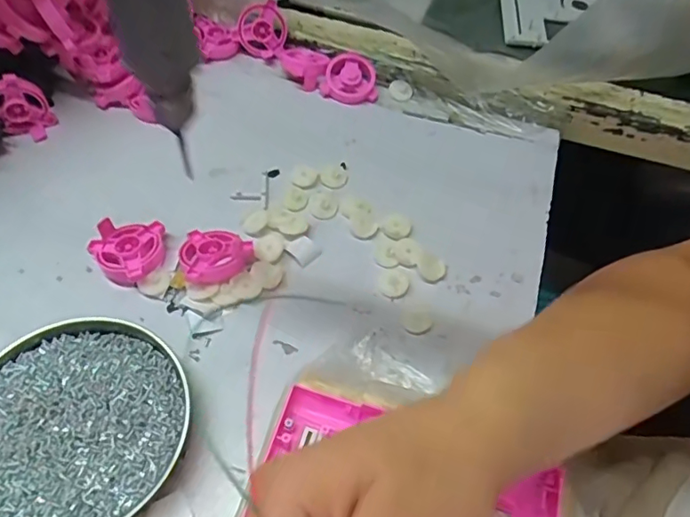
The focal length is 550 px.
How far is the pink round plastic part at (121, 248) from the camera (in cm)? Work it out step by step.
Endpoints: (87, 249), (166, 249)
True span ~ 5.9 cm
Apparent span = 166 - 87 = 79 px
Distance = focal length * true span / apparent span = 550 * 5.9 / 79 = 41.1 cm
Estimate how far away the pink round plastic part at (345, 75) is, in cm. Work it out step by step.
Endpoints: (319, 85), (376, 85)
True span ~ 5.6 cm
Apparent span = 376 - 319 = 57 px
Distance = focal length * true span / apparent span = 550 * 5.6 / 57 = 54.0 cm
